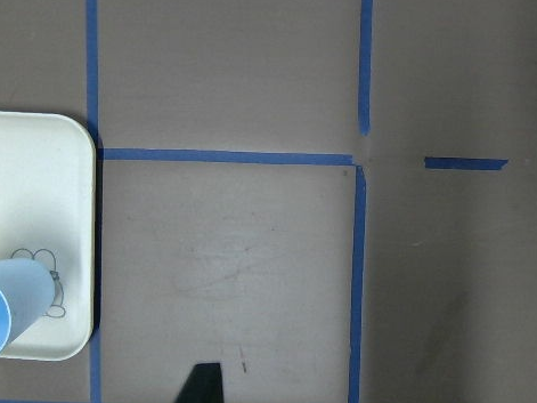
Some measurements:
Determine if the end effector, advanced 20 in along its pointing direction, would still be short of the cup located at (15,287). nope
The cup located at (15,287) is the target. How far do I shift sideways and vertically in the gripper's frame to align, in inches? left: 10.8, then down: 2.2
